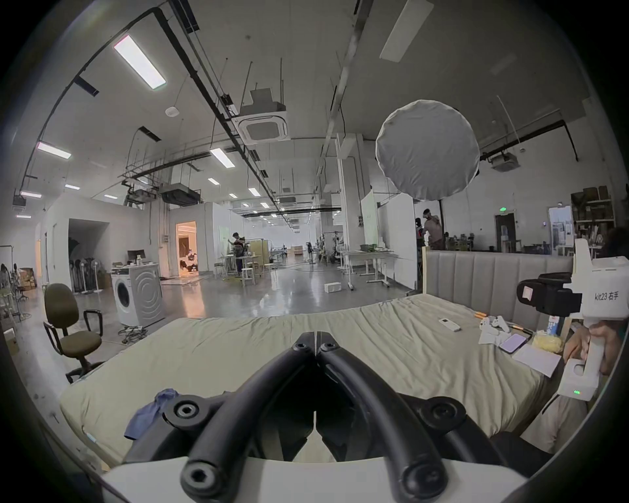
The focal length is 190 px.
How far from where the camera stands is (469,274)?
2.860 ft

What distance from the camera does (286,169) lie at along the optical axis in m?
7.662

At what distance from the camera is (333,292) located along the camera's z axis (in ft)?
11.742

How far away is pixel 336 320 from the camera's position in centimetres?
106.3

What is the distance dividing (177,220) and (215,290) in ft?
14.140

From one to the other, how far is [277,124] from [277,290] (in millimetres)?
3464

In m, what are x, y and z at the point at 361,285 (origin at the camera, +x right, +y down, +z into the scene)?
(1.022, 0.719, 3.935)

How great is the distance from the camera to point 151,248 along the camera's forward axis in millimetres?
5435

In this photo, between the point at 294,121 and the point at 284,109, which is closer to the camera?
the point at 284,109

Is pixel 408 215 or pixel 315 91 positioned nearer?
pixel 408 215

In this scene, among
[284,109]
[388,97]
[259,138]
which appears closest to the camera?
[284,109]

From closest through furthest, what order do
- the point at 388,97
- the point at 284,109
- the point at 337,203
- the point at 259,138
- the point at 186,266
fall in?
the point at 284,109 → the point at 259,138 → the point at 388,97 → the point at 186,266 → the point at 337,203

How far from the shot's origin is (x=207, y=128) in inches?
169.34

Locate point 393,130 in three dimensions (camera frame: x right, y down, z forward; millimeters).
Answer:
(578, -896, 1103)

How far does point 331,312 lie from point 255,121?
336.5 centimetres

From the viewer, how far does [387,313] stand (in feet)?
3.545

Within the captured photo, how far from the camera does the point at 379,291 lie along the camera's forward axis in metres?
3.237

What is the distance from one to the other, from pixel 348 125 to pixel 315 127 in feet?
3.687

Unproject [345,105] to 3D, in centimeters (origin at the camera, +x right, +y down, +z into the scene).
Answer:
(89.6, -430.8, 431.4)

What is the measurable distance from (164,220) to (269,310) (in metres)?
6.647

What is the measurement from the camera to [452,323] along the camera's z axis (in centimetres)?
74.8

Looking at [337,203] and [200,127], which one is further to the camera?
[337,203]

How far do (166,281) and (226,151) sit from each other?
4958 millimetres
